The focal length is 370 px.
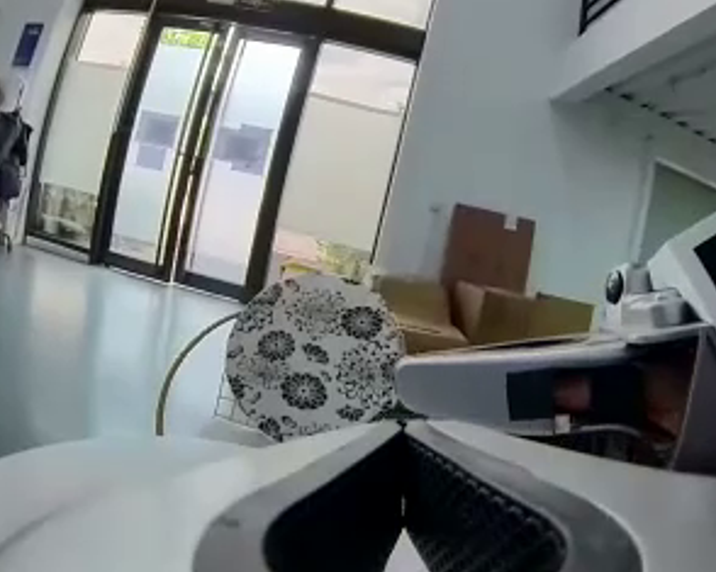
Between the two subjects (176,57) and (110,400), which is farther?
(176,57)

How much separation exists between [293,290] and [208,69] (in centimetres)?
296.4

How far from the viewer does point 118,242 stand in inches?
119.38

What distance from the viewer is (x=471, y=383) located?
14.2 cm

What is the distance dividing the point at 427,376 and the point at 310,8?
3525 millimetres

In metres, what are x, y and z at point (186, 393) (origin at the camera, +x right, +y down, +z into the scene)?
(-0.846, 0.535, 1.746)

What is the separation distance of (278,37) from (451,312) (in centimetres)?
272.4

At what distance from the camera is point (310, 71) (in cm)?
284.1

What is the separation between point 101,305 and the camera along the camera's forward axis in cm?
229.2

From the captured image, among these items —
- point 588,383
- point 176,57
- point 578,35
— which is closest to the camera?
point 588,383

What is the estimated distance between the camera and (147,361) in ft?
6.030

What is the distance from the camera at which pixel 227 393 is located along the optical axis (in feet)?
2.758

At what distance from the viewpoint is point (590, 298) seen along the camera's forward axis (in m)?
2.830

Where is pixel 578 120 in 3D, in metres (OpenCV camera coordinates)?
(1.840, -1.377, 2.566)

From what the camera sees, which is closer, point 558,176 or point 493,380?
point 493,380

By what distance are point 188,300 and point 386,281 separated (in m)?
1.596

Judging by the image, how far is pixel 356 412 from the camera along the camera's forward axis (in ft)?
2.646

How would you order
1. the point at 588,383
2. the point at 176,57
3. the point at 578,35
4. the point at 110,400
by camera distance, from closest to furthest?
the point at 588,383 → the point at 110,400 → the point at 578,35 → the point at 176,57

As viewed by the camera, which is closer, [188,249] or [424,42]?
[424,42]

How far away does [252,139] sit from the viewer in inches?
116.42

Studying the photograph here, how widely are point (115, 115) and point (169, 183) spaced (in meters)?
0.836

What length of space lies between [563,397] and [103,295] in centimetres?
302.6

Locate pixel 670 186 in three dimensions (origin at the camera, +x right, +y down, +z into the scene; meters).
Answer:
(2.958, -0.897, 2.690)
